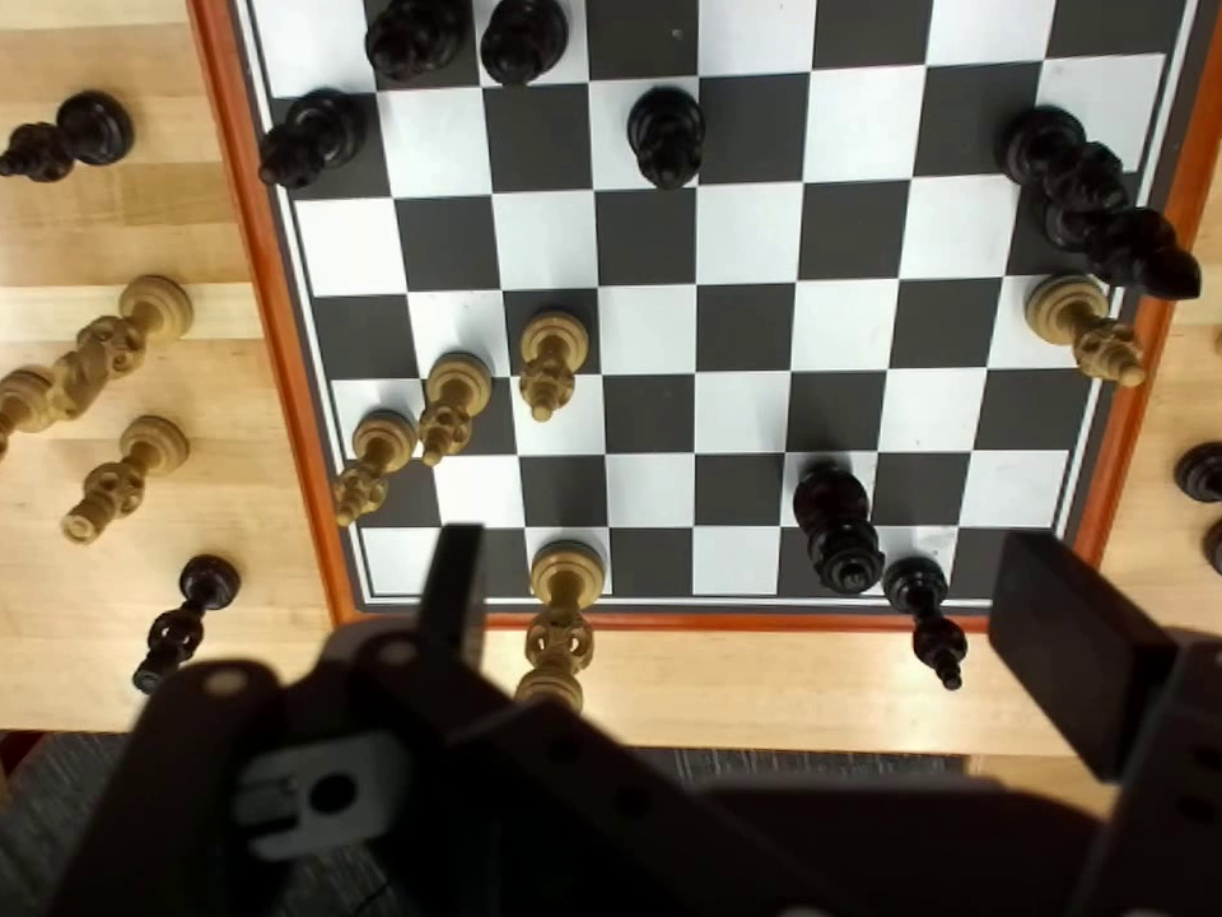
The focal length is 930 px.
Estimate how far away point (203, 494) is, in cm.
47.4
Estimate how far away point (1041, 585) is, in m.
0.144
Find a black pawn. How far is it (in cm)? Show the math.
Position in the image: (208, 581)
Endpoints: (146, 693), (222, 560)
Size in pixels = √((222 - 146)² + (693 - 560)²) = 153 px
Physical size ≈ 7.8 cm
Depth = focal length · physical size / size in pixels = 930 · 7.8 / 153 = 47.4 cm
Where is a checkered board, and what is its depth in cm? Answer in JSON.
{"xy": [796, 291], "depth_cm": 37.7}
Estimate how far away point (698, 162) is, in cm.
30.7
